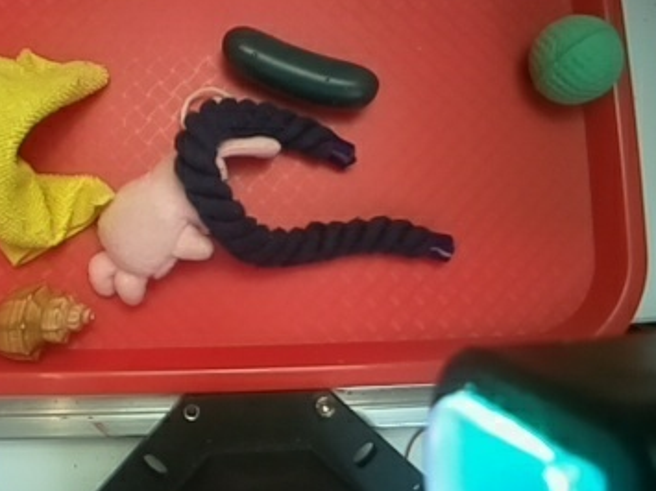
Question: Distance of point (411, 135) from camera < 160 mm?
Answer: nope

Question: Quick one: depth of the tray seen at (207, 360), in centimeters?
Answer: The depth is 27.6 cm.

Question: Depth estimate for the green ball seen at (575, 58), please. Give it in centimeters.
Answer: Around 29.0 cm.

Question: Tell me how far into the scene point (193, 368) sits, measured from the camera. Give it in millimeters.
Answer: About 271 mm.

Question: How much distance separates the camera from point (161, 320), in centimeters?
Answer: Somewhere near 28.1 cm.

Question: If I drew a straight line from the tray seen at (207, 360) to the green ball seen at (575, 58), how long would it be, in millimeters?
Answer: That's roughly 216 mm.

